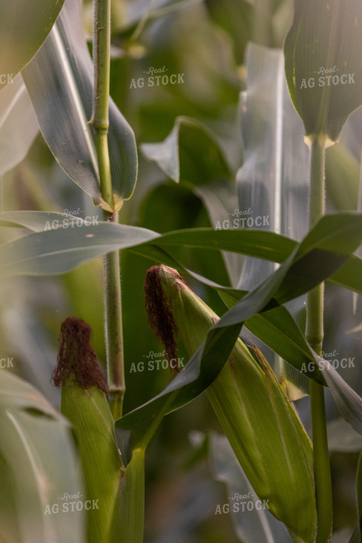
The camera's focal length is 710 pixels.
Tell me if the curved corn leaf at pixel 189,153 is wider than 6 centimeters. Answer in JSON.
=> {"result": true}
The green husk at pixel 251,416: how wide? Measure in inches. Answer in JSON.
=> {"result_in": 2.1}
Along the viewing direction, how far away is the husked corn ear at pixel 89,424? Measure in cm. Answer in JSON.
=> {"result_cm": 57.3}
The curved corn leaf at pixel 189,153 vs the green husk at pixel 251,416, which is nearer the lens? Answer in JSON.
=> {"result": "green husk"}
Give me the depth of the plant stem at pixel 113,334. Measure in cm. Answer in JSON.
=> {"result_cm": 61.1}
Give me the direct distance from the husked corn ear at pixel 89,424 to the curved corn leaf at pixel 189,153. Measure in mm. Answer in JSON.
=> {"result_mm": 465}
